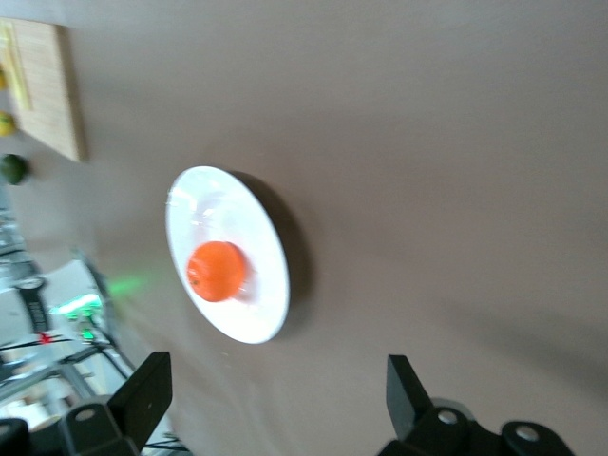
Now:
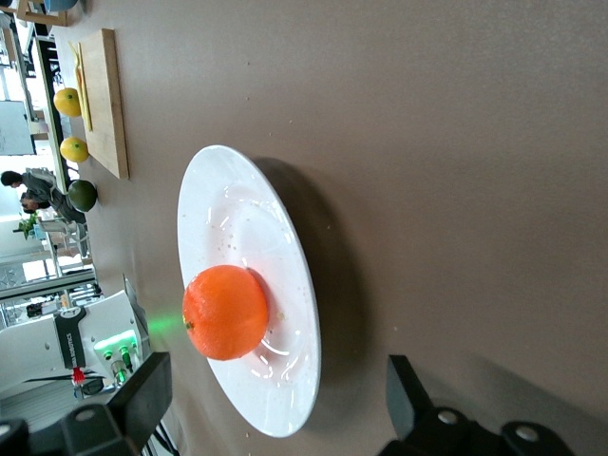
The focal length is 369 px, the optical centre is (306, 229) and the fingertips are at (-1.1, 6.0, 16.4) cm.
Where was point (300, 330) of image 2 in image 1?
[269, 279]
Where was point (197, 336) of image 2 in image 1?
[201, 288]
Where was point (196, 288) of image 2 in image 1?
[197, 257]
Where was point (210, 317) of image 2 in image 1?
[211, 276]
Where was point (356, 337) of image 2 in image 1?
[305, 281]
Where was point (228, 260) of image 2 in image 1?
[210, 236]
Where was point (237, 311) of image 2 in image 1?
[228, 270]
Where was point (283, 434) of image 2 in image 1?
[262, 338]
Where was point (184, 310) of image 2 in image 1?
[187, 272]
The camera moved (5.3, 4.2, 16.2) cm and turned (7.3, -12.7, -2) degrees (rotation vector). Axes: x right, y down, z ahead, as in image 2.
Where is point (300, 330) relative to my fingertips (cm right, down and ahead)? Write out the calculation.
In image 1: (269, 279)
Lens distortion: small
Without the rotation = (269, 279) rotated by (-7.3, 12.7, 2) degrees = (349, 328)
Disparity in x = 349 - 300 = 49 px
Pixels from centre = 349 - 306 = 43 px
Depth = (focal length * move right - pixels from centre * move ahead) / disparity = (369 * 5.3 - 43 * 16.2) / 49 = (1955.7 - 696.6) / 49 = 1259.1 / 49 = 25.7 cm
Right of the camera = (x - centre x) * depth / focal length = (300 - 306) * 25.7 / 369 = -0.4 cm
Down from the camera = (y - centre y) * depth / focal length = (330 - 229) * 25.7 / 369 = 7.0 cm
From the fingertips = (right, down, depth) - fingertips = (-0.4, 7.0, 25.7) - (-1.1, 6.0, 16.4) = (0.7, 1.0, 9.3) cm
Would the fingertips close on that exact spot? no
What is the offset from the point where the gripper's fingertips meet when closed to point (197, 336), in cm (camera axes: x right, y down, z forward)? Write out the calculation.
In image 1: (201, 288)
Lens distortion: small
Without the rotation = (201, 288) rotated by (-7.3, 12.7, 2) degrees = (281, 332)
Disparity in x = 281 - 197 = 84 px
Pixels from centre = 281 - 306 = -25 px
Depth = (focal length * move right - pixels from centre * move ahead) / disparity = (369 * 5.3 - (-25) * 16.2) / 84 = (1955.7 - (-405)) / 84 = 2360.7 / 84 = 28.1 cm
Right of the camera = (x - centre x) * depth / focal length = (197 - 306) * 28.1 / 369 = -8.3 cm
Down from the camera = (y - centre y) * depth / focal length = (336 - 229) * 28.1 / 369 = 8.1 cm
From the fingertips = (right, down, depth) - fingertips = (-8.3, 8.1, 28.1) - (-1.1, 6.0, 16.4) = (-7.2, 2.1, 11.7) cm
Would the fingertips close on that exact spot? no
